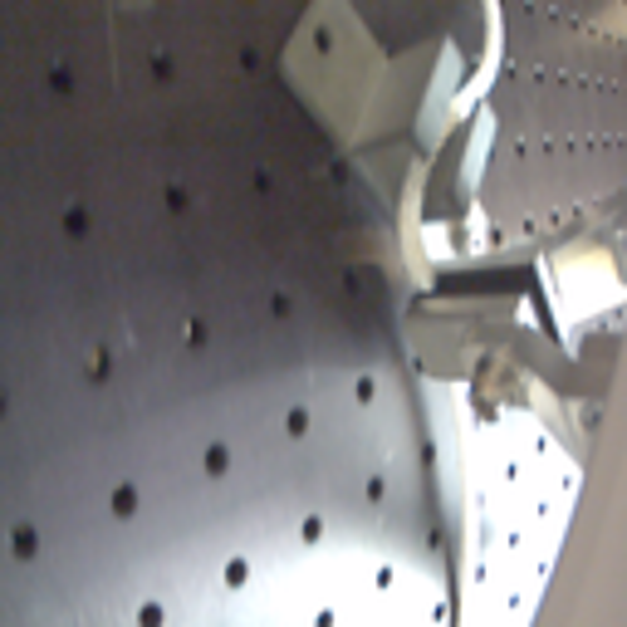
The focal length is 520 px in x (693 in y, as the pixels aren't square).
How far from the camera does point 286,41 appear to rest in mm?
133

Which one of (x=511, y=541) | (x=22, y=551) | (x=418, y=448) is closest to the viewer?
(x=22, y=551)

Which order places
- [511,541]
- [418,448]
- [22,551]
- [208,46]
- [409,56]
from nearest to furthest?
1. [22,551]
2. [208,46]
3. [409,56]
4. [418,448]
5. [511,541]

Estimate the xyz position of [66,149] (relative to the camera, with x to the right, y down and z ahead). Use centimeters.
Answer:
(-5.5, -2.8, 10.1)

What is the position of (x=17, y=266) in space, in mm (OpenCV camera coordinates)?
(-64, -8, 96)

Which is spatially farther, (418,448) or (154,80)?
(418,448)

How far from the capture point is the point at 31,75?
0.10 meters

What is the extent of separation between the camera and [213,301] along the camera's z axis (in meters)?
0.12

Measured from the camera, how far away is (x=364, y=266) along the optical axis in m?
0.15

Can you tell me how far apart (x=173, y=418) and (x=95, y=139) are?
0.05m

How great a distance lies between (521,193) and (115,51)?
0.16 metres

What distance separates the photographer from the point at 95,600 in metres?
0.11

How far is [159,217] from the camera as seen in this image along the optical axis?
11.5cm

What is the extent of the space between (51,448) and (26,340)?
1.8 centimetres

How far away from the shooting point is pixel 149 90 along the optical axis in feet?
0.37

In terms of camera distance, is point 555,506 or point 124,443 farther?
point 555,506

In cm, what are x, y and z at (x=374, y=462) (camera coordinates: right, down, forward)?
(1.7, 3.3, 15.5)

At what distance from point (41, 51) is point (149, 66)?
2.6 centimetres

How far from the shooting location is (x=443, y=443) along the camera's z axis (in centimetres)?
17.3

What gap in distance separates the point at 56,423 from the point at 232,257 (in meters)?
0.05

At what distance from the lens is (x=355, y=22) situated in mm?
142

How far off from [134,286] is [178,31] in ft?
0.16

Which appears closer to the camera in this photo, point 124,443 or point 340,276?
point 124,443
